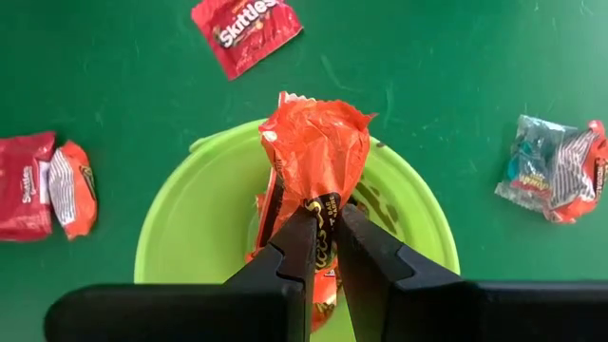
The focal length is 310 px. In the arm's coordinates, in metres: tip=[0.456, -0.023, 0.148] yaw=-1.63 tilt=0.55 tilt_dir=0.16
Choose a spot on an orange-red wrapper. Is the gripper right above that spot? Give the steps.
Orange-red wrapper: at (318, 153)
Spot straight below the gripper: (338, 223)
Offset right in the image ~ -0.004 m
Offset up in the image ~ 0.023 m
Image right, in the arm's axes = (cos(yaw), sin(yaw)) = (cos(-1.63), sin(-1.63)) = (-0.059, -0.998)
Image up, in the arm's axes = (-sin(yaw), cos(yaw)) = (0.998, -0.059)
Move = offset right * image right + offset up * image up = -0.004 * (-0.059, -0.998) + 0.023 * (0.998, -0.059) = (0.023, 0.003) m
New position = tip + move = (0.456, -0.023) + (0.023, 0.003) = (0.479, -0.020) m
Length of the move = sqrt(0.023**2 + 0.003**2) = 0.023 m
Lined up (within 0.02 m)? 0.023 >= 0.02, so no
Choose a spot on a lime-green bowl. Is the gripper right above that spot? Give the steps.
Lime-green bowl: at (191, 238)
Spot straight below the gripper: (338, 223)
Offset right in the image ~ -0.083 m
Offset up in the image ~ -0.010 m
Image right, in the arm's axes = (cos(yaw), sin(yaw)) = (cos(-1.63), sin(-1.63)) = (-0.059, -0.998)
Image up, in the arm's axes = (-sin(yaw), cos(yaw)) = (0.998, -0.059)
Move = offset right * image right + offset up * image up = -0.083 * (-0.059, -0.998) + (-0.010) * (0.998, -0.059) = (-0.005, 0.083) m
New position = tip + move = (0.456, -0.023) + (-0.005, 0.083) = (0.451, 0.060) m
Length of the move = sqrt((-0.005)**2 + 0.083**2) = 0.083 m
Lined up (within 0.02 m)? 0.083 >= 0.02, so no
